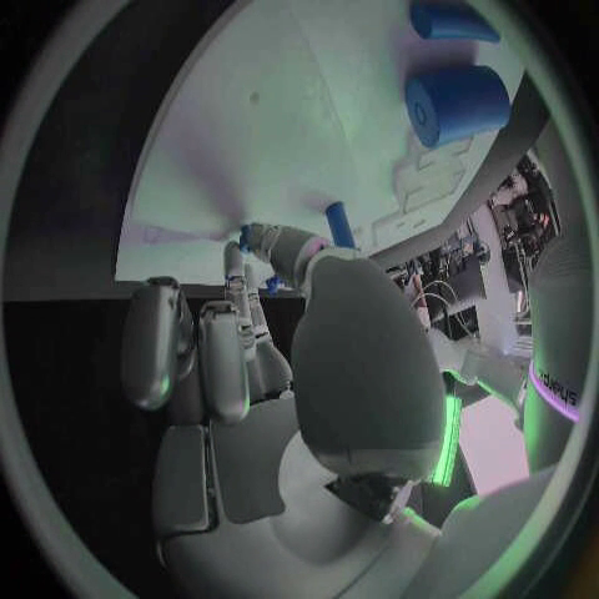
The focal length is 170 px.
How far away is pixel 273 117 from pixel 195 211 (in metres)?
0.070

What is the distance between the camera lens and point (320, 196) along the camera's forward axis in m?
0.128

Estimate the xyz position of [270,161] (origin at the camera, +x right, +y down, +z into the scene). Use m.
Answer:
(-0.015, -0.063, 0.085)

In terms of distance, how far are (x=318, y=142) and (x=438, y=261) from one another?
0.932 meters

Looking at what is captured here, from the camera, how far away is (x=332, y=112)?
0.066 metres

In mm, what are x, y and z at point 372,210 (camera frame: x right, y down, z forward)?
(87, -80, 170)

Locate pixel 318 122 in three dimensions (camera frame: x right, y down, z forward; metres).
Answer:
(0.012, -0.074, 0.070)

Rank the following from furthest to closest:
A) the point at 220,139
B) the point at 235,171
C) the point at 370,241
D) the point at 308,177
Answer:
the point at 370,241
the point at 308,177
the point at 235,171
the point at 220,139

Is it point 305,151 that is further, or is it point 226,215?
point 226,215

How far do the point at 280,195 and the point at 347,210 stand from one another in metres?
0.080

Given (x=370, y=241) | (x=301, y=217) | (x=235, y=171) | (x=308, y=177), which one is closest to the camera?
(x=235, y=171)

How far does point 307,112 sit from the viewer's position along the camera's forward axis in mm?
64

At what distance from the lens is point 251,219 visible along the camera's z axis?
0.125 m

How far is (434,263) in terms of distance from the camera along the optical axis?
70.3 centimetres

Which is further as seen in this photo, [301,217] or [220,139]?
[301,217]

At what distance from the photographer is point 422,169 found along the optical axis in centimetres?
9.8

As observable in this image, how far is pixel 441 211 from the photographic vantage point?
21.0 centimetres

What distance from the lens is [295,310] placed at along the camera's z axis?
654mm

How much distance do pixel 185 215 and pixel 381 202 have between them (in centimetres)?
18.4

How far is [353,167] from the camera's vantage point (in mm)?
107

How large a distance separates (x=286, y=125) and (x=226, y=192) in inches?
1.96

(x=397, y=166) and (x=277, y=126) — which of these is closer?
(x=277, y=126)

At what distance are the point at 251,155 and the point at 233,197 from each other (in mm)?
29
